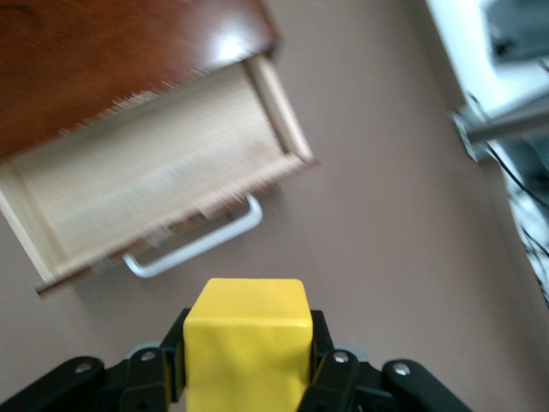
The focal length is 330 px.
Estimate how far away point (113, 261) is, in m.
0.340
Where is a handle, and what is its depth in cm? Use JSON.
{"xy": [252, 218], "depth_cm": 39.9}
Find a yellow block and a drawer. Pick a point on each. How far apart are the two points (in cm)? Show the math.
Yellow block: pixel (246, 326), depth ≈ 12.3 cm
Drawer: pixel (184, 154), depth ≈ 40.6 cm
Difference in the image plane ≈ 15.0 cm
Depth difference = 40.6 - 12.3 = 28.3 cm
Distance = √(difference in the image plane² + depth difference²) = √(15.0² + 28.3²) = 32.0 cm
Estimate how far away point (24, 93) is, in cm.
30.0
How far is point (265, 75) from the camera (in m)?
0.384
